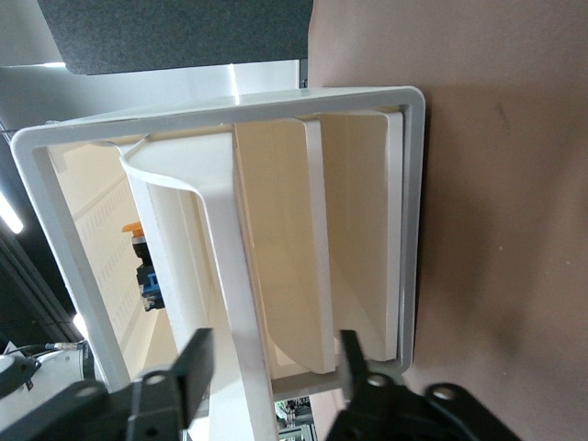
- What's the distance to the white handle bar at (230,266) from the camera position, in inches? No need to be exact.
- Close to 7 in.
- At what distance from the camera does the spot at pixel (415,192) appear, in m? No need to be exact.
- The depth is 0.30 m.
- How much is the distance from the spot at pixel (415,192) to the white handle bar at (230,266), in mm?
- They're about 186 mm apart.
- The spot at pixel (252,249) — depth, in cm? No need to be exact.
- Around 23 cm.
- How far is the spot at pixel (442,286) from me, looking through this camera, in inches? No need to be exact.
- Its depth is about 12 in.
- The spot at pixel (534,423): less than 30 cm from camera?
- Yes
